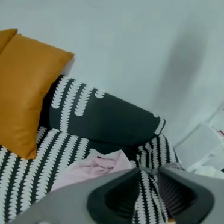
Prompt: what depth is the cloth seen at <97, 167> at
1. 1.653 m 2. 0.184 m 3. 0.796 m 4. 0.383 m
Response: 4

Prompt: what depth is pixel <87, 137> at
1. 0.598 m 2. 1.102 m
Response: 1

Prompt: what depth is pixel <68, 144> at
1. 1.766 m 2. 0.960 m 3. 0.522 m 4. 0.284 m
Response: 3

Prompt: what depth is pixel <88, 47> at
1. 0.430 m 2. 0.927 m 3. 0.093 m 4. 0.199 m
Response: 1

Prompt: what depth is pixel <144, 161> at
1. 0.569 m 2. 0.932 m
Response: 1

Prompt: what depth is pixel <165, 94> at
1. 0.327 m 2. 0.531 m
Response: 2

